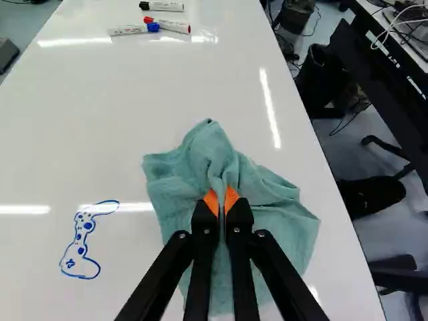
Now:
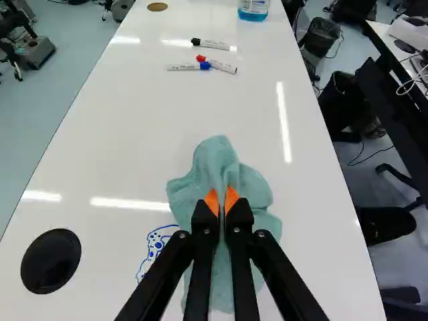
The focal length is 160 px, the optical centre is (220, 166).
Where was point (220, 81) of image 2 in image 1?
[171, 42]
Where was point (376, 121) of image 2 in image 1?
[358, 93]
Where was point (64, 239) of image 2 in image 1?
out of view
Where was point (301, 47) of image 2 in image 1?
[276, 25]
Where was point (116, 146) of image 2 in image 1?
[42, 120]
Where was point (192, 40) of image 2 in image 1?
[140, 4]
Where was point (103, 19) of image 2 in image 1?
hidden
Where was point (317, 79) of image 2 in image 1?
[297, 58]
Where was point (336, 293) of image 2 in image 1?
[309, 261]
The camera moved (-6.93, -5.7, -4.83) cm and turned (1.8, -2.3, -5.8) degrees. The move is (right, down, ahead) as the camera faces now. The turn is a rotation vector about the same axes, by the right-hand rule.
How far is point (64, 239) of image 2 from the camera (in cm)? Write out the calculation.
In image 1: out of view, so can't triangulate
Estimated depth ≈ 24.2 cm
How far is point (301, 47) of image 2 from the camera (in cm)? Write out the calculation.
In image 1: (276, 25)
Lens distortion: small
Corrected for the turn = (276, 25) rotated by (-1.8, 2.3, 5.8) degrees = (295, 38)
Disparity in y = 38 − 47 = -9 px, too small to triangulate
Estimated depth ≈ 161.5 cm
